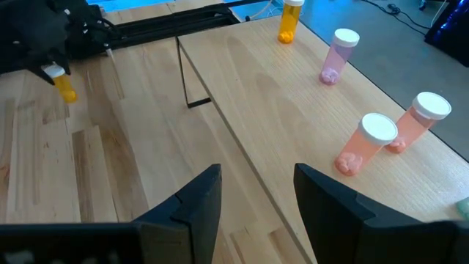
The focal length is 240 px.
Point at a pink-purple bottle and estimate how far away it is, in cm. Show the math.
Location: (346, 36)
Opposite edges: (329, 84), (349, 29)
Apparent size = √((349 - 329)² + (84 - 29)²) = 59 px
Real size ≈ 6.5 cm
Depth = focal length × real size / apparent size = 240 × 6.5 / 59 = 26.4 cm
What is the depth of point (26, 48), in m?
0.310
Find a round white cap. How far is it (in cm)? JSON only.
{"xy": [430, 105], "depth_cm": 19.4}
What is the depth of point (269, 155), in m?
0.230
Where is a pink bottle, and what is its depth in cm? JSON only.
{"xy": [375, 134], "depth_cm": 17.2}
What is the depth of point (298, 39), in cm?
35.3
